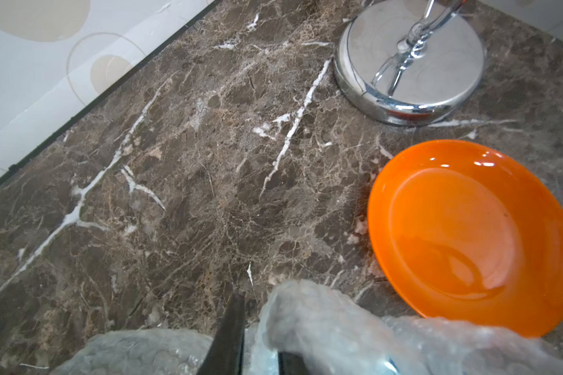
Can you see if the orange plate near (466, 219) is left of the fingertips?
No
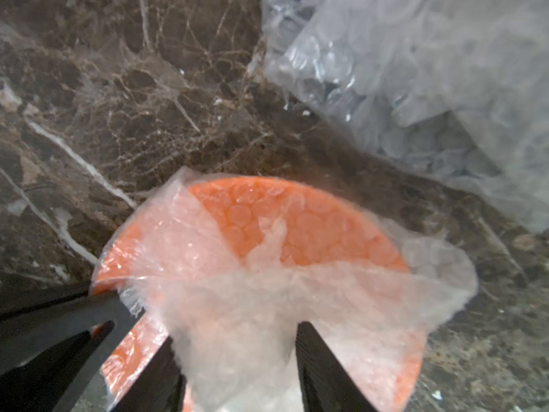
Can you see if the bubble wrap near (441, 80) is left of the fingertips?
No
